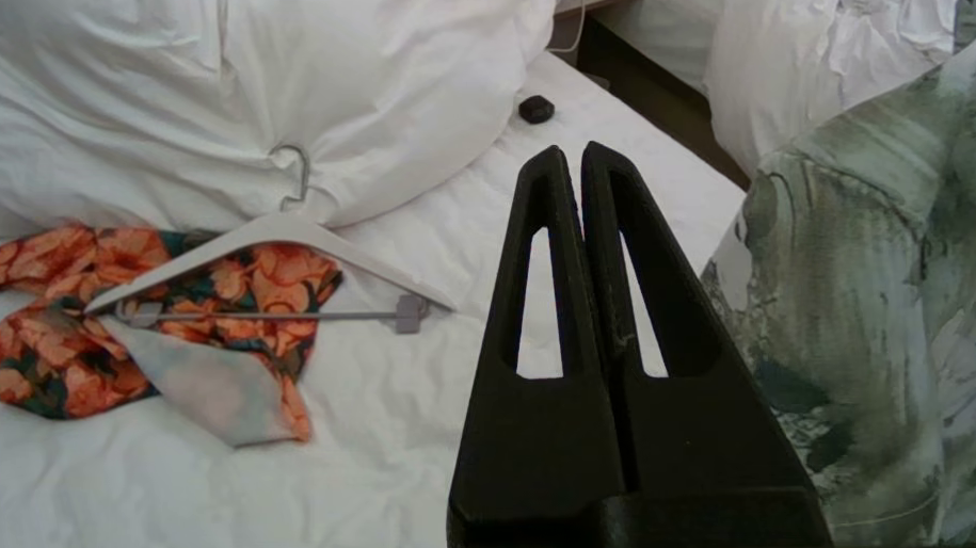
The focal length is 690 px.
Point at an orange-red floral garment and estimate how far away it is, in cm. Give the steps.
Location: (74, 365)
Opposite edges: (7, 316), (310, 349)
Size in pixels = √((310 − 7)² + (349 − 316)²) = 305 px
Actual size ≈ 33.6 cm
Depth = focal length × actual size / size in pixels = 690 × 33.6 / 305 = 76.0 cm
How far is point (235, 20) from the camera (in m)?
0.867
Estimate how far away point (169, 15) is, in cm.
82.6
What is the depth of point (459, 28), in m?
1.030
